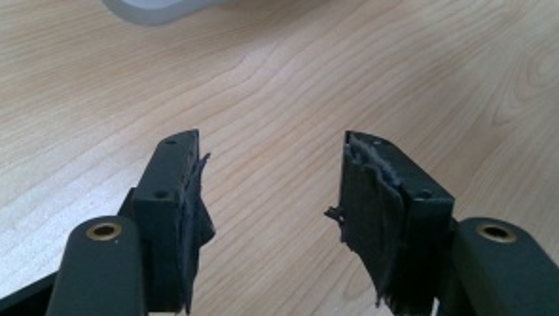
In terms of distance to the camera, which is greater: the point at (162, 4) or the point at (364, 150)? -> The point at (162, 4)
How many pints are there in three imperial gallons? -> Twenty-four pints.
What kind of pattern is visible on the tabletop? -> A wood-grain pattern.
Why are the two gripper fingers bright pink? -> They are black, not bright pink.
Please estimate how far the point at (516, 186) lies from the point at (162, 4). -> 25 centimetres
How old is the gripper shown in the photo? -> The age of the gripper cannot be determined from the photo.
